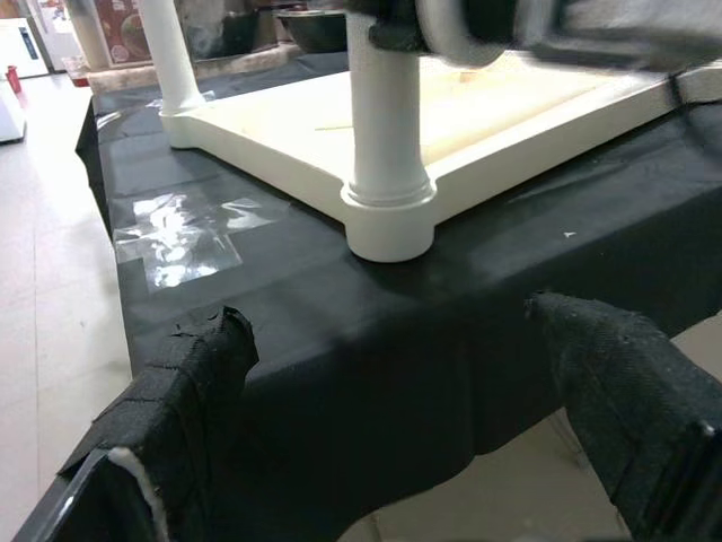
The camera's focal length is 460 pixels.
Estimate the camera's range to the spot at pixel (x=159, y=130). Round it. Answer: 52 centimetres
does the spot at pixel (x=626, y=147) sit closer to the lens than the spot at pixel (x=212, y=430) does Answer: no
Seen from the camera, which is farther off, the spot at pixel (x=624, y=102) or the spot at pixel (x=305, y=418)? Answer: the spot at pixel (x=624, y=102)
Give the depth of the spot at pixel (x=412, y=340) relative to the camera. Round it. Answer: 19 centimetres
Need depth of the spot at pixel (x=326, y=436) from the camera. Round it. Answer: 18 centimetres
